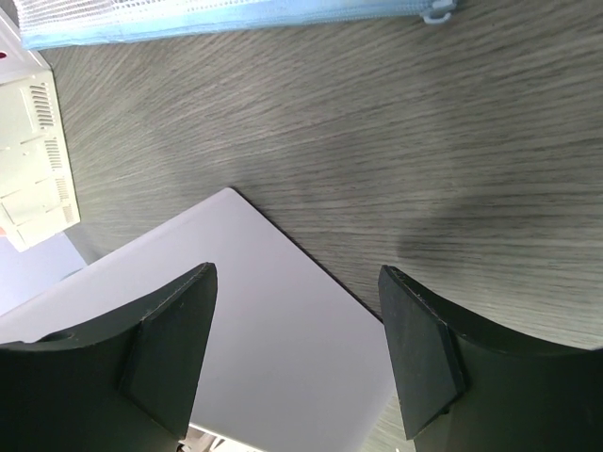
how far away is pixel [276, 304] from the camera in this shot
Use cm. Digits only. 17.7
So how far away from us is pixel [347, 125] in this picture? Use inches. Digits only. 5.5
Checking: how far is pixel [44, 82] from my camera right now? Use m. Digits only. 0.310
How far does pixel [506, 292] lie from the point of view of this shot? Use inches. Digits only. 5.2
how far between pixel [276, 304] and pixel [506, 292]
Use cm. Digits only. 9.8
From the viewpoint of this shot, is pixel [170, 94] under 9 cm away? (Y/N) N.
